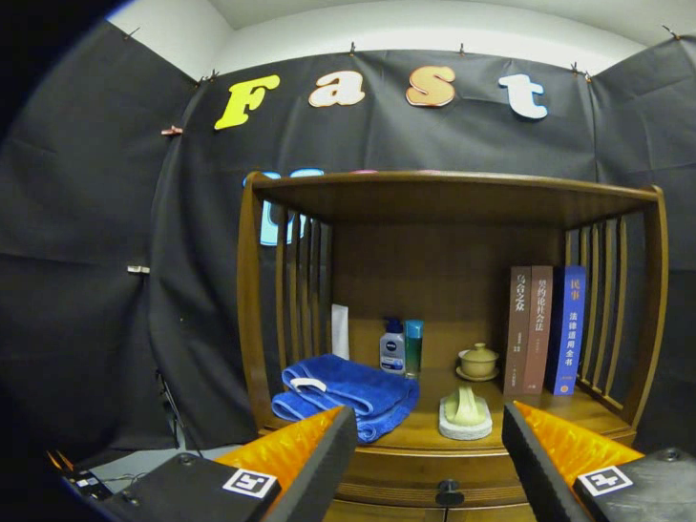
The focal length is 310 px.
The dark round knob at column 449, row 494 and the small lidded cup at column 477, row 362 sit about 31.3 cm from each other.
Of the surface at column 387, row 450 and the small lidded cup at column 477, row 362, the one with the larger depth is the small lidded cup at column 477, row 362.
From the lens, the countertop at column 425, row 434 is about 35.8 cm away.
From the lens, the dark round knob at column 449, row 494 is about 28.1 cm away.
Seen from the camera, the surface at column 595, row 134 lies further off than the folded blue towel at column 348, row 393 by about 50.9 cm.
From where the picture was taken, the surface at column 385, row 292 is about 68.6 cm away.
